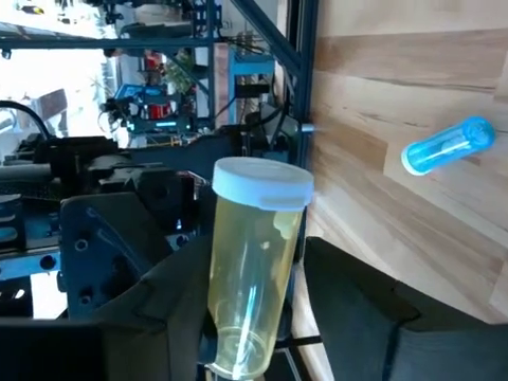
Operator: Would the small blue bottle at (468, 138) make it through a 11 mm-wide passage?
Robot: no
Operator: How far is the small blue bottle at (468, 138) from me, looking through this camera? I need it in mm. A rough figure will do.
Robot: That's 228 mm.
Operator: For the log: distance between the small blue bottle at (468, 138) and the pale yellow bottle at (264, 186)? I need it in mm. A rough figure will do.
Robot: It comes to 207 mm.
